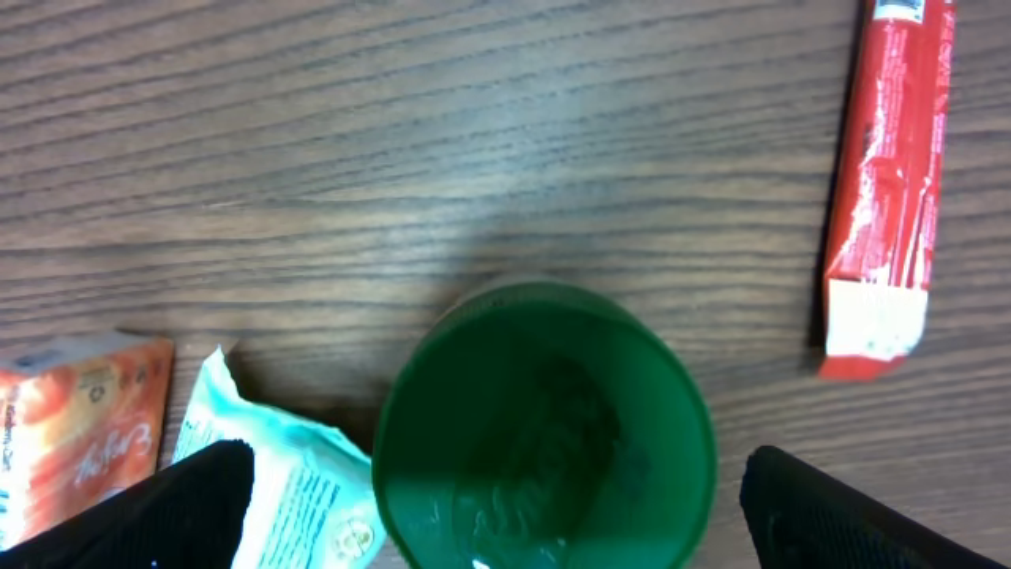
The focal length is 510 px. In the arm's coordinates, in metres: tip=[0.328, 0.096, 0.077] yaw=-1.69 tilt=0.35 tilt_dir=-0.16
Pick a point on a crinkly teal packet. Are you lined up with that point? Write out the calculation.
Crinkly teal packet: pixel (277, 481)
Going straight down, the gripper lands at: (500, 470)
Error right in the picture: about -0.068 m
Error up in the picture: about -0.032 m
Picture right, in the arm's axes = (cos(yaw), sin(yaw)) = (cos(-1.69), sin(-1.69)) = (-0.119, -0.993)
Picture up, in the arm's axes = (-sin(yaw), cos(yaw)) = (0.993, -0.119)
Move = error right * picture right + error up * picture up = -0.068 * (-0.119, -0.993) + (-0.032) * (0.993, -0.119) = (-0.024, 0.071) m
New position = tip + move = (0.328, 0.096) + (-0.024, 0.071) = (0.304, 0.167) m
Distance to move = sqrt((-0.024)^2 + 0.071^2) = 0.075 m
Lined up (within 0.02 m)? 0.075 >= 0.02, so no
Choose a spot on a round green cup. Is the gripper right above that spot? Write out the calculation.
Round green cup: pixel (541, 427)
Going straight down, the gripper lands at: (500, 470)
Error right in the picture: about 0.007 m
Error up in the picture: about 0.009 m
Picture right, in the arm's axes = (cos(yaw), sin(yaw)) = (cos(-1.69), sin(-1.69)) = (-0.119, -0.993)
Picture up, in the arm's axes = (-sin(yaw), cos(yaw)) = (0.993, -0.119)
Move = error right * picture right + error up * picture up = 0.007 * (-0.119, -0.993) + 0.009 * (0.993, -0.119) = (0.008, -0.008) m
New position = tip + move = (0.328, 0.096) + (0.008, -0.008) = (0.336, 0.088) m
Distance to move = sqrt(0.008^2 + (-0.008)^2) = 0.011 m
Lined up (within 0.02 m)? 0.011 < 0.02, so yes
